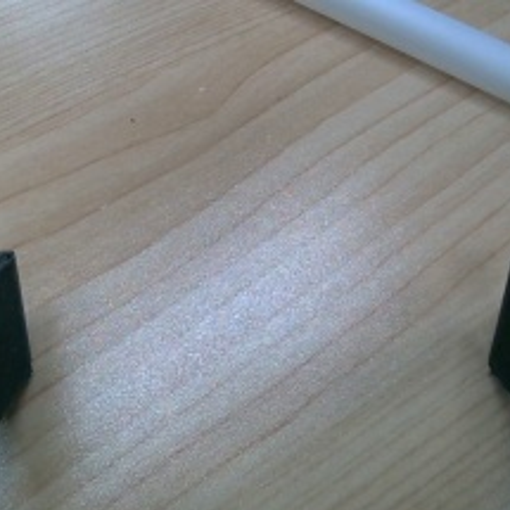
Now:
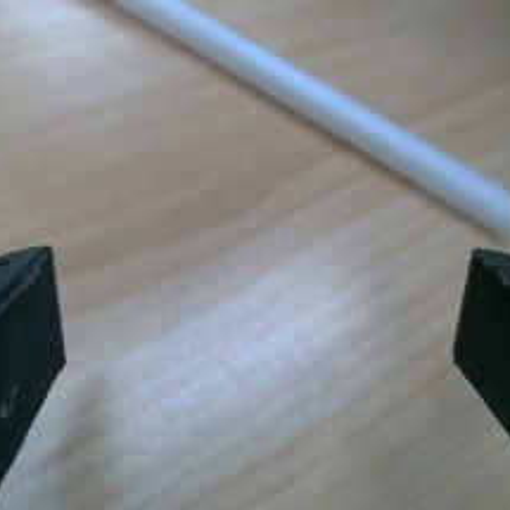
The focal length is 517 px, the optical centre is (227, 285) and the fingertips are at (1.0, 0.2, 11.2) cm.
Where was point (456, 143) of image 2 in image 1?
[465, 7]
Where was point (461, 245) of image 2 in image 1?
[477, 124]
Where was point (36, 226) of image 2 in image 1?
out of view
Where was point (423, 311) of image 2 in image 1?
[436, 207]
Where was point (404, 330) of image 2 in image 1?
[414, 231]
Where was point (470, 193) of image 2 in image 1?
[486, 63]
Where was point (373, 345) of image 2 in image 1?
[377, 250]
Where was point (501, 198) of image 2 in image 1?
out of view
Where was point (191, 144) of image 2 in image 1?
[143, 39]
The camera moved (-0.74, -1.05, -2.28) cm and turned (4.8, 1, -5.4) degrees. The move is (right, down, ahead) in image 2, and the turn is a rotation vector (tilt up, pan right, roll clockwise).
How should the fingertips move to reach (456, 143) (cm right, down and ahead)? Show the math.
In image 1: (465, 7)
Lens distortion: small
With the camera's turn undone = (465, 7) rotated by (-4.8, -1, 5.4) degrees = (467, 84)
Shift in y = 84 - 143 = -59 px
Pixels from centre = 84 - 285 = -201 px
Depth = (focal length × move down - pixels from centre × move ahead) / shift = (517 × (-1.05) - (-201) × (-2.28)) / (-59) = (-542.85 - 458.28) / (-59) = -1001.13 / (-59) = 17.0 cm
Right of the camera = (x - centre x) × depth / focal length = (456 - 227) × 17.0 / 517 = 7.5 cm
Down from the camera = (y - centre y) × depth / focal length = (143 - 285) × 17.0 / 517 = -4.7 cm
From the fingertips = (right, down, depth) - fingertips = (7.5, -4.7, 17.0) - (1.0, 0.2, 11.2) = (6.5, -4.9, 5.8) cm
Between the fingers? no
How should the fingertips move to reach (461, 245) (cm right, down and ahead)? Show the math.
In image 1: (477, 124)
Lens distortion: small
With the camera's turn undone = (477, 124) rotated by (-4.8, -1, 5.4) degrees = (473, 194)
Shift in y = 194 - 245 = -51 px
Pixels from centre = 194 - 285 = -91 px
Depth = (focal length × move down - pixels from centre × move ahead) / shift = (517 × (-1.05) - (-91) × (-2.28)) / (-51) = (-542.85 - 207.48) / (-51) = -750.33 / (-51) = 14.7 cm
Right of the camera = (x - centre x) × depth / focal length = (461 - 227) × 14.7 / 517 = 6.7 cm
Down from the camera = (y - centre y) × depth / focal length = (245 - 285) × 14.7 / 517 = -1.1 cm
From the fingertips = (right, down, depth) - fingertips = (6.7, -1.1, 14.7) - (1.0, 0.2, 11.2) = (5.7, -1.3, 3.5) cm
Between the fingers? no
